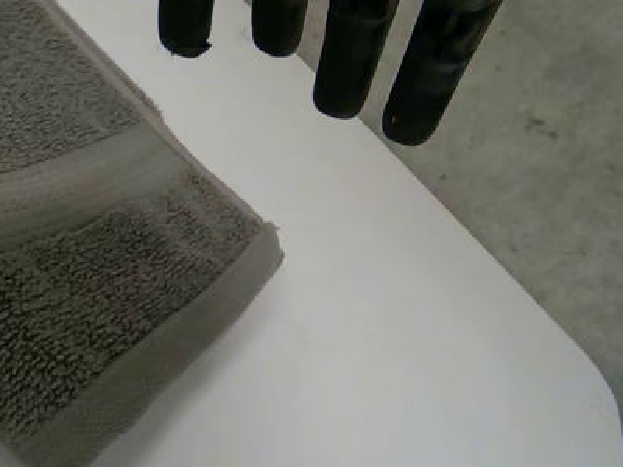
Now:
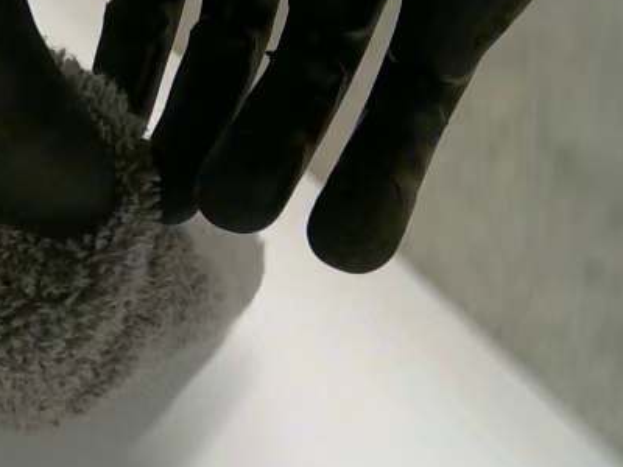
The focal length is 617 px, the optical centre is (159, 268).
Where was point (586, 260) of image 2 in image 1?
[526, 110]
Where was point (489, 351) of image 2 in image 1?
[428, 198]
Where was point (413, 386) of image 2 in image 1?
[326, 210]
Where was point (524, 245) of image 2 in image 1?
[470, 95]
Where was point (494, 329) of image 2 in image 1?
[437, 180]
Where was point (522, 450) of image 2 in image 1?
[428, 275]
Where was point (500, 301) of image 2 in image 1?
[444, 152]
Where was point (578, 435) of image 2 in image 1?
[501, 276]
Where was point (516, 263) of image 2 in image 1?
[461, 114]
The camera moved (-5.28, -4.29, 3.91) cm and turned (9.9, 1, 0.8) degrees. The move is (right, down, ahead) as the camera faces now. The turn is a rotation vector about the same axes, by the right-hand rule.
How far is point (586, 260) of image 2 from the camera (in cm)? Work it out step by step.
In image 1: (526, 110)
Lens distortion: small
Corrected for the turn = (526, 110) rotated by (-9.9, -1, -0.8) degrees = (500, 216)
Shift in x = 500 − 586 = -86 px
Pixels from centre = 500 − 159 = 341 px
Depth = (focal length × move right − pixels from centre × move ahead) / shift = (617 × (-5.28) − 341 × 3.91) / (-86) = (-3257.76 − 1333.31) / (-86) = -4591.07 / (-86) = 53.4 cm
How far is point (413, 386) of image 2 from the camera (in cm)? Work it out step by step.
In image 1: (326, 210)
Lens distortion: small
Corrected for the turn = (326, 210) rotated by (-9.9, -1, -0.8) degrees = (314, 315)
Shift in x = 314 − 413 = -99 px
Pixels from centre = 314 − 159 = 155 px
Depth = (focal length × move right − pixels from centre × move ahead) / shift = (617 × (-5.28) − 155 × 3.91) / (-99) = (-3257.76 − 606.05) / (-99) = -3863.81 / (-99) = 39.0 cm
